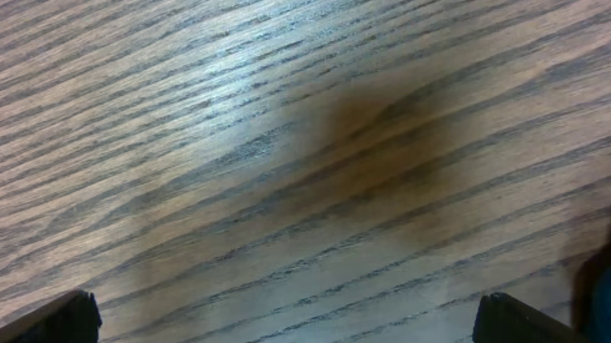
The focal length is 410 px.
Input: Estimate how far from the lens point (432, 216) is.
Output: around 12.0 centimetres
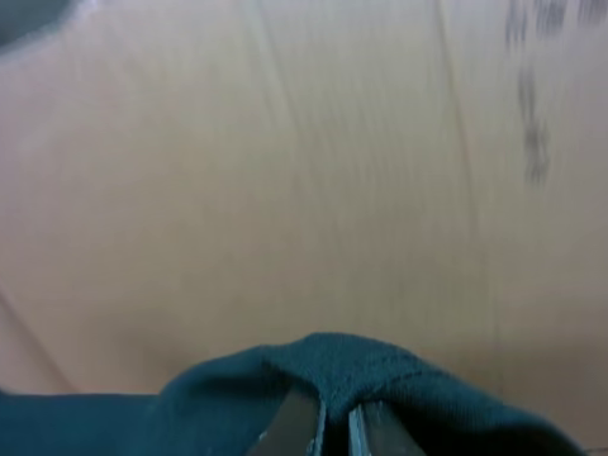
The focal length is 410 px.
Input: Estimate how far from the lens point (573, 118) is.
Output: around 25.4 centimetres
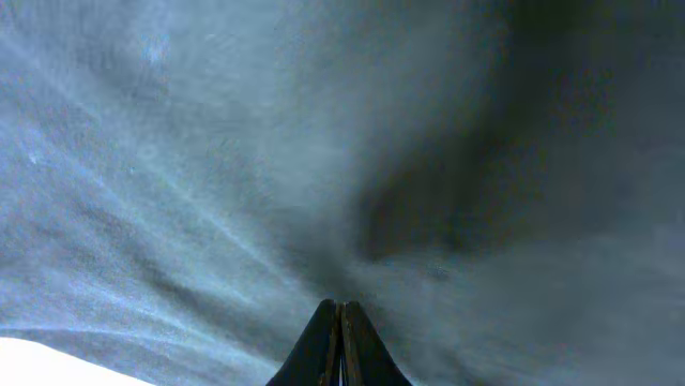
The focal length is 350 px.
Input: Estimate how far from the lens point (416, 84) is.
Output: around 8.1 centimetres
